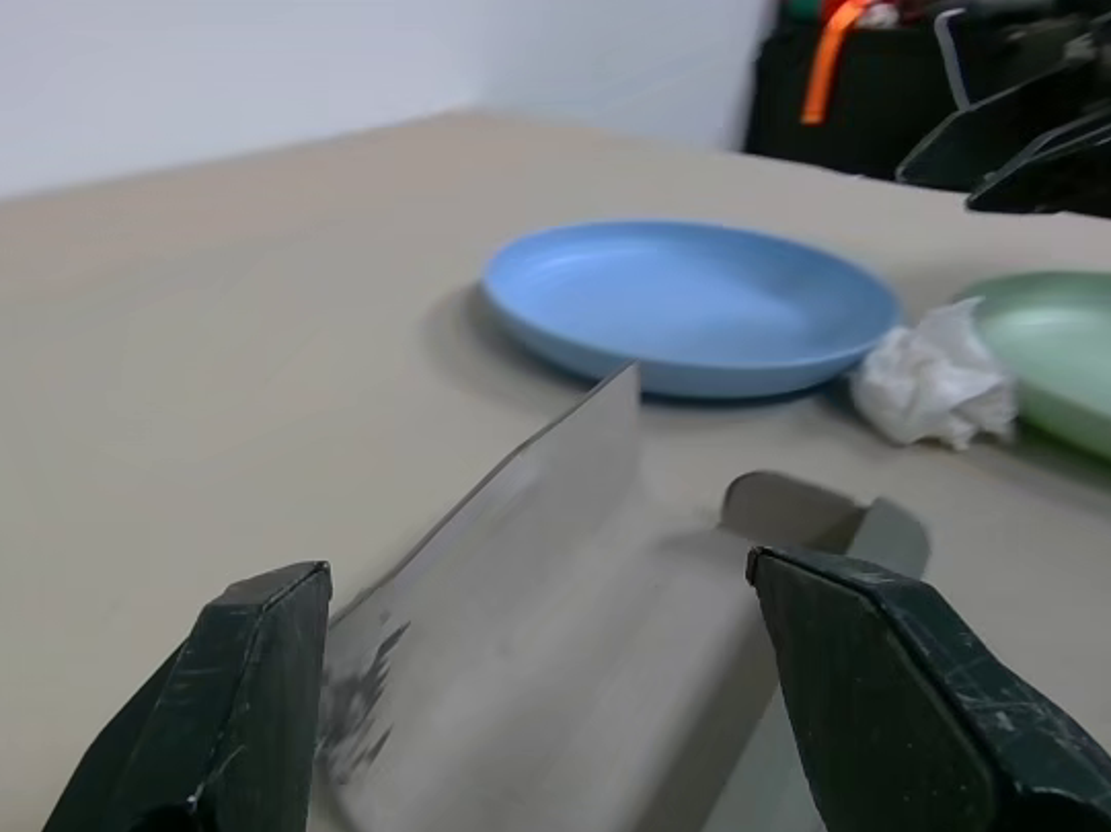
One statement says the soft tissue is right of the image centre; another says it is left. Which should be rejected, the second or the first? the second
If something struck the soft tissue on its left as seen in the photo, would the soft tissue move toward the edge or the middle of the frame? the edge
